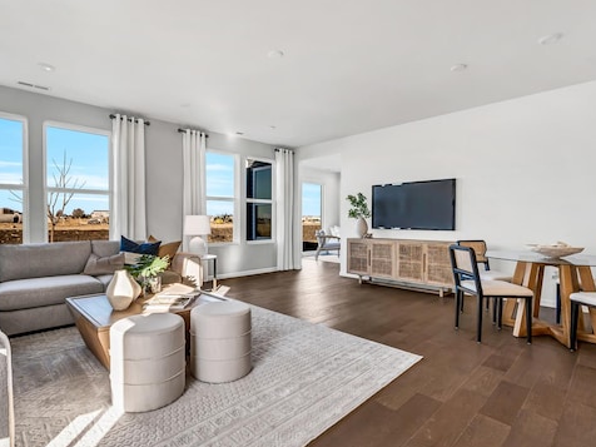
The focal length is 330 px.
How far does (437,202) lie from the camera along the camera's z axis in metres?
5.12

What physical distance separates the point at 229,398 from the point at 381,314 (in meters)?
2.29

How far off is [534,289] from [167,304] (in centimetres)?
342

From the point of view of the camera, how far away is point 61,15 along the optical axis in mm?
2311

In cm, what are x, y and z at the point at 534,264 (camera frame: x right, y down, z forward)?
(222, 39, 331)

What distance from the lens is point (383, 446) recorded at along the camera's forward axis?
161cm

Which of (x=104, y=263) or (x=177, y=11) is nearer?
(x=177, y=11)

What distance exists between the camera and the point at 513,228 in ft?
14.8

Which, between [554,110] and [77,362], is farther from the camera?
[554,110]

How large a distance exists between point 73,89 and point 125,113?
2.87 ft

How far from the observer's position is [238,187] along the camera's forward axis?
20.5ft

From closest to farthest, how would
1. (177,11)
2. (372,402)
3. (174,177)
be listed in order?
(372,402)
(177,11)
(174,177)

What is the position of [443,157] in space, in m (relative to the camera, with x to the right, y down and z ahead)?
(2.14, -0.99, 5.08)

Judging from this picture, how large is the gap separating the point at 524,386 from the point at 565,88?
3586mm

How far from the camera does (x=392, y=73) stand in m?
3.53

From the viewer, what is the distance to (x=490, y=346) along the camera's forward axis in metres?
2.92

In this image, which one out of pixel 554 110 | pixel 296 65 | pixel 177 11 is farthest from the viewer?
pixel 554 110

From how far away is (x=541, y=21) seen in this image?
8.80 feet

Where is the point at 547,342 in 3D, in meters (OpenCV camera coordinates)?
(2.16, 1.04, 3.06)

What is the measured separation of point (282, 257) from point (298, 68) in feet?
13.9

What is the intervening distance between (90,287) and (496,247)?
4994 millimetres

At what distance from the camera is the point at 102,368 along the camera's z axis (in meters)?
2.24

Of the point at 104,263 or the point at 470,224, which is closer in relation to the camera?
the point at 104,263
